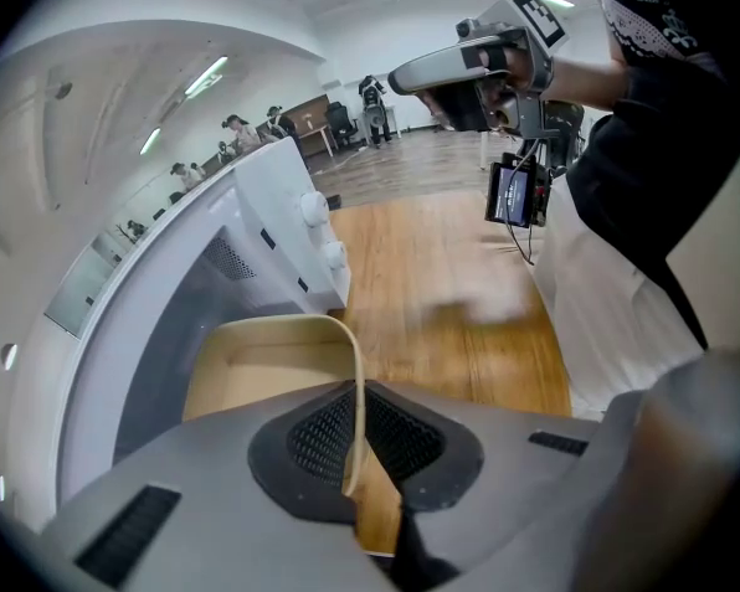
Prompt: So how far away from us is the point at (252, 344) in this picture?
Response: 0.15 m

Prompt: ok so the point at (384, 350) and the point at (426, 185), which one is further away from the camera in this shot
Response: the point at (426, 185)

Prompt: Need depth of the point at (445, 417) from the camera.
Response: 0.07 m

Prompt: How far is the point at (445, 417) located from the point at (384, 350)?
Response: 0.20 m

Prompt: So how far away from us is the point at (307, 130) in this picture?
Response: 3.17 m

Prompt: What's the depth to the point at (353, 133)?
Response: 3.25 m

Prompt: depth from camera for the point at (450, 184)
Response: 1.82 m

